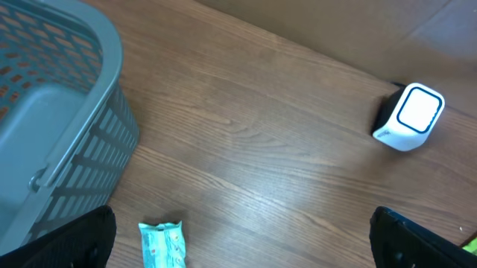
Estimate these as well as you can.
[request] Does dragging the teal packet near 161,237 leftward take it away from the middle of the image?
1: no 2: yes
[reply] 2
[request] To nudge the teal packet near 161,237 with the gripper, which way should the gripper head, left or right, from the camera's view?
1: left 2: right
[reply] 1
